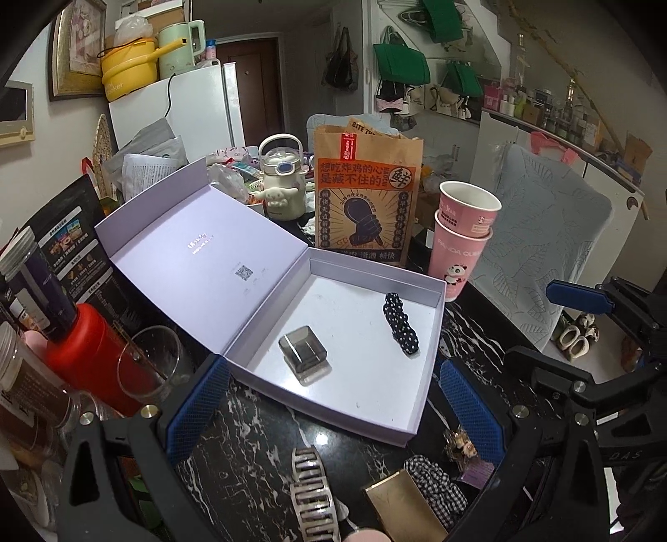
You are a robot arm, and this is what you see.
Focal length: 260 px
Ranking the surface at (296, 459) and the surface at (197, 336) by distance from the camera, which comes out farther? Answer: The farther one is the surface at (197, 336).
From where the camera sits, does the surface at (468, 115) lie nearer than the surface at (420, 483)? True or false? Answer: False.
Checking: how far is the surface at (420, 483) from the surface at (197, 336) in cm? Answer: Close to 28.5 cm.
i need the depth for the surface at (282, 169)
Answer in cm. Answer: The depth is 47.5 cm.
